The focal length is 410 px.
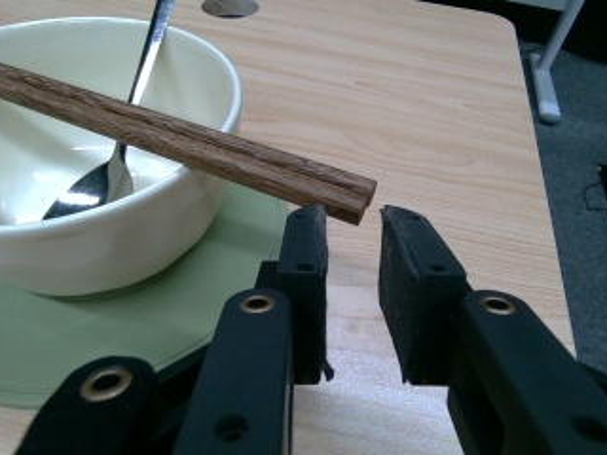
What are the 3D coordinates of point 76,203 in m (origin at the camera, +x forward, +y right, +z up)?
(0.159, -0.086, 0.009)

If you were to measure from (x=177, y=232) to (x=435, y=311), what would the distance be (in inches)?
3.59

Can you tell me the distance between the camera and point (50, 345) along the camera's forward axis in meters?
0.151

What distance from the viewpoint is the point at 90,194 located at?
161mm

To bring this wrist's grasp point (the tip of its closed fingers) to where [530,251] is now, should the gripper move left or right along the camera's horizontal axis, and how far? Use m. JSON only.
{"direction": "right", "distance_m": 0.096}

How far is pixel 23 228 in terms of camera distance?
0.335ft

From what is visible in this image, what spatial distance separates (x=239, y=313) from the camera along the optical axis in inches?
2.68

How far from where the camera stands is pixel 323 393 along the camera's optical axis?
0.484ft

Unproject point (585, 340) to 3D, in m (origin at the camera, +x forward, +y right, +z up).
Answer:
(0.887, 0.627, -0.252)

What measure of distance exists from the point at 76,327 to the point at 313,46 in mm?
259

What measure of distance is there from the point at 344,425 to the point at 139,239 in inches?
3.59

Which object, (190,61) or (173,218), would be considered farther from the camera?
(190,61)

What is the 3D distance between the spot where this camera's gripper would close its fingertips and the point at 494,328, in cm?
5.2

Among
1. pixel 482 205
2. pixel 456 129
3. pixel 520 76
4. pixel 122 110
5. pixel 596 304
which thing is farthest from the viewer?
pixel 596 304

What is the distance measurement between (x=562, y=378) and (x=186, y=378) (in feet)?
0.179

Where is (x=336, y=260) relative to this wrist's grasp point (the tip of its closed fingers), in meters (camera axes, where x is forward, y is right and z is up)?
(0.074, 0.002, -0.009)

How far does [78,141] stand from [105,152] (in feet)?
0.040

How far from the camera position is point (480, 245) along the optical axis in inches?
7.70

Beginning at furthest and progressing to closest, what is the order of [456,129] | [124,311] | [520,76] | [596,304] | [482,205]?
1. [596,304]
2. [520,76]
3. [456,129]
4. [482,205]
5. [124,311]

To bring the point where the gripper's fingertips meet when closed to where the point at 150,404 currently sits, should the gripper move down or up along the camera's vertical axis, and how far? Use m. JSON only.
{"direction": "down", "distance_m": 0.018}

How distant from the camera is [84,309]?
0.527 feet

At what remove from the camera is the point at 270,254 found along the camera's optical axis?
18.2 centimetres

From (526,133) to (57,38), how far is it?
0.260 m

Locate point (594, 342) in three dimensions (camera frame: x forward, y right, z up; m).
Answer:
(0.885, 0.648, -0.255)

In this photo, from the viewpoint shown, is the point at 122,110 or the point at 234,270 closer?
the point at 122,110

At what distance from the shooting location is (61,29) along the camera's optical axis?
17.6 centimetres

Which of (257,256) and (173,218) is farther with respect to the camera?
(257,256)
